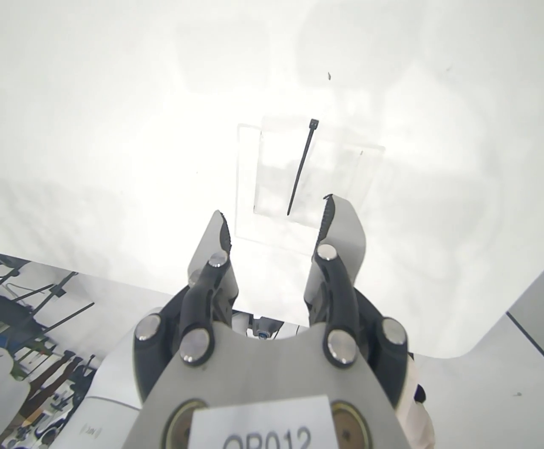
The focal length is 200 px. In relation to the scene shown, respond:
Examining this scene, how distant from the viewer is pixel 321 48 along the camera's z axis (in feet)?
0.41

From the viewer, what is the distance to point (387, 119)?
13.7 cm

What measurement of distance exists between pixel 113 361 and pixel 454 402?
2.53 meters

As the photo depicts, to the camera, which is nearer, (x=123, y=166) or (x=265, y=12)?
(x=265, y=12)

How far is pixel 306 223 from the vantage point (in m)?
0.19

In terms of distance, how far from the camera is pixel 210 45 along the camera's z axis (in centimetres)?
13.9

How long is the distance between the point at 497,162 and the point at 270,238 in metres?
0.19

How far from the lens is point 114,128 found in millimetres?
190

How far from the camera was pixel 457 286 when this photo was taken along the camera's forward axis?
0.19 m

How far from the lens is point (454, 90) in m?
0.12

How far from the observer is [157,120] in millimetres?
177

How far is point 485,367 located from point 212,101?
7.367ft

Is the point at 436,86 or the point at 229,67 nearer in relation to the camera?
the point at 436,86

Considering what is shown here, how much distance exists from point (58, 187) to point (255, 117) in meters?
0.30

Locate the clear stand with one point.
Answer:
(354, 169)

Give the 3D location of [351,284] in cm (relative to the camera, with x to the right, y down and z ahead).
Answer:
(3.0, 2.7, 7.6)

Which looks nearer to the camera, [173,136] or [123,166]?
[173,136]

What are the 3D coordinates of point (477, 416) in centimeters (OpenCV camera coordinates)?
(176.3, 174.3, 161.7)
